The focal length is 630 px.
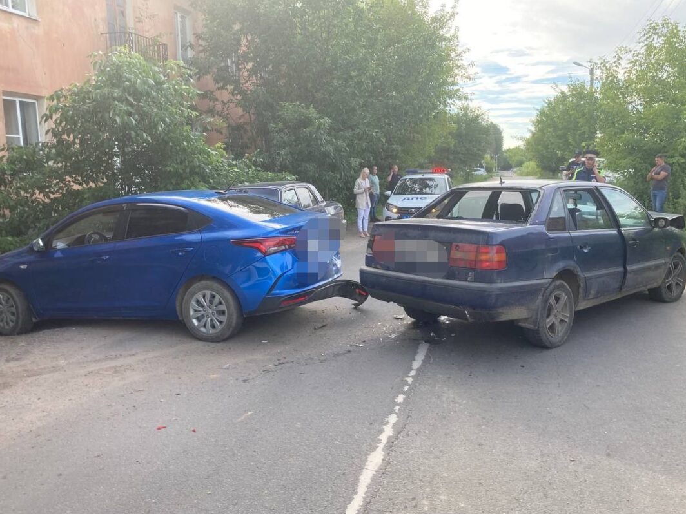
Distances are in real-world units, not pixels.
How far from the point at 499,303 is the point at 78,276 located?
14.9 ft

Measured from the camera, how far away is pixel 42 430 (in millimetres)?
4463

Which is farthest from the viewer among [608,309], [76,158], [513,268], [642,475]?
[76,158]

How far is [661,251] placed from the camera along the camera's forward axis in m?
7.61

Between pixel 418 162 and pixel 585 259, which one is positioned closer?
pixel 585 259

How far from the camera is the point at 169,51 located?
18.2 m

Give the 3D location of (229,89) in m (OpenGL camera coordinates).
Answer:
(-3.50, 5.16, -19.27)

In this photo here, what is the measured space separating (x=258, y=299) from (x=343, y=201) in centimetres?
1573

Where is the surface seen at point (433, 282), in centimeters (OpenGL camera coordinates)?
(84, -24, -582)

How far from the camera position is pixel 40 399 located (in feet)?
16.8

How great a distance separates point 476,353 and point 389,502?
2843 millimetres

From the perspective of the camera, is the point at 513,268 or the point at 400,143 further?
the point at 400,143

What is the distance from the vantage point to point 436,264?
5.86 m

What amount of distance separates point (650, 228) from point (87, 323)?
6.86 m

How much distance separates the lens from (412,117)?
809 inches

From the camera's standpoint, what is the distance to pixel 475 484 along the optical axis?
11.5 ft

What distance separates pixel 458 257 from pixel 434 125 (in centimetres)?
2741

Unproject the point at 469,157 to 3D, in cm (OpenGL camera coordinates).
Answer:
(1298, 1027, -6487)

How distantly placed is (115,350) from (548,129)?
170 ft

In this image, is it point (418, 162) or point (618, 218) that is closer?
point (618, 218)

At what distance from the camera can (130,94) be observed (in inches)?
394

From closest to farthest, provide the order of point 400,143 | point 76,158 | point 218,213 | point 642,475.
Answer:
point 642,475, point 218,213, point 76,158, point 400,143

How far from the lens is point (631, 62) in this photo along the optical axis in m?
18.9
